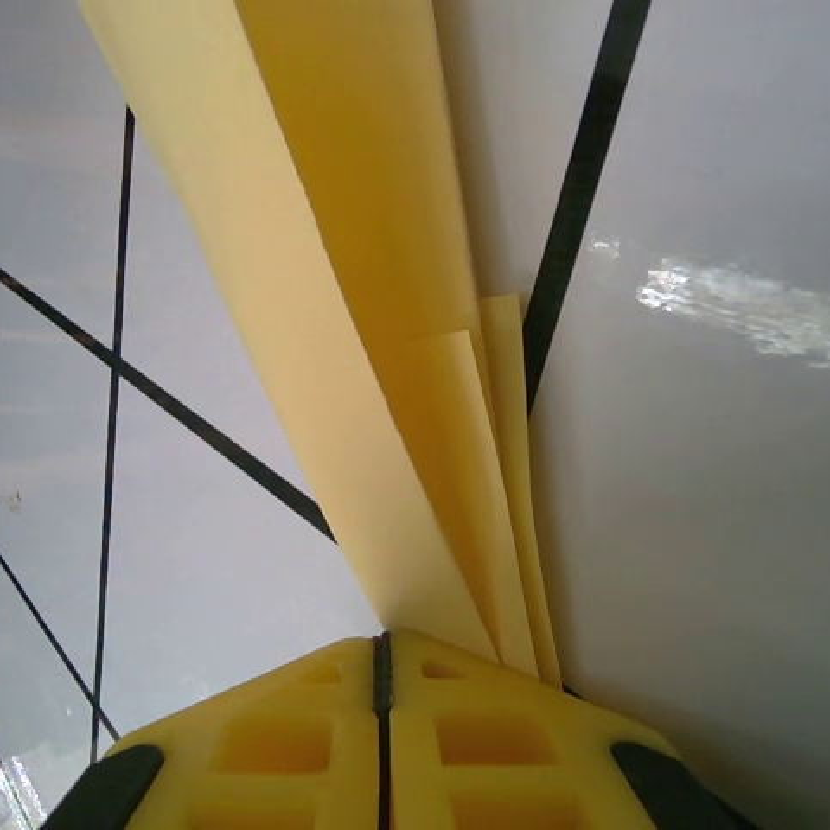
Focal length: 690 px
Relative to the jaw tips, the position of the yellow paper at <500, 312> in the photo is higher.
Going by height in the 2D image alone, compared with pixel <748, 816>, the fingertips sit higher.
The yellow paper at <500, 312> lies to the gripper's right.
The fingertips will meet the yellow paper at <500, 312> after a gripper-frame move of 1.2 cm right, 4.9 cm up and 0.6 cm forward.
